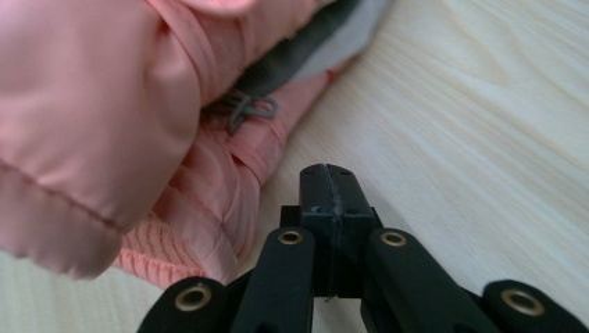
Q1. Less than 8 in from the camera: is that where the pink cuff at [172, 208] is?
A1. Yes.

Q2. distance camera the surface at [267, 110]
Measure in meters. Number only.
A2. 0.114

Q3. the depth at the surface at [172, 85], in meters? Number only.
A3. 0.079

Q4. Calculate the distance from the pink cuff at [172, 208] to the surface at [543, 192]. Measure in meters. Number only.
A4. 0.130

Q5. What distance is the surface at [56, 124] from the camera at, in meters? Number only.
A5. 0.064

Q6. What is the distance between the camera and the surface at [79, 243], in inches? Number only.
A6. 2.7

